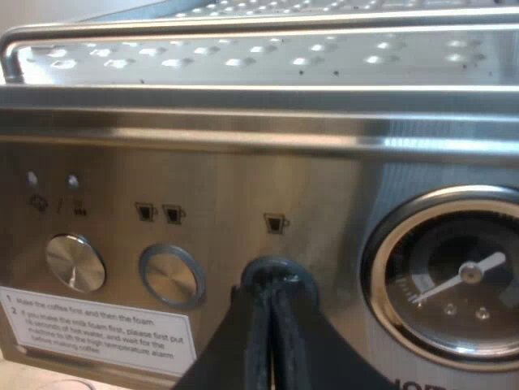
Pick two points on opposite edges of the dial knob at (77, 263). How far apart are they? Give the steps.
True size ≈ 1.8 cm
Opposite edges: (52, 239), (100, 286)
Size in pixels = √((100 − 52)² + (286 − 239)²) = 67 px
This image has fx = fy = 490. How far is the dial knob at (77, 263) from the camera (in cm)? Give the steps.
Distance = focal length × true size ÷ size in pixels = 490 × 1.8 ÷ 67 = 13.2 cm
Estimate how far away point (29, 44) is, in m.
0.12
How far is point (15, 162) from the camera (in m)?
0.13
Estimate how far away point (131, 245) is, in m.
0.13
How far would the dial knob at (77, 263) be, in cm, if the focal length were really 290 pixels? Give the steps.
Distance = focal length × true size ÷ size in pixels = 290 × 1.8 ÷ 67 = 7.8 cm
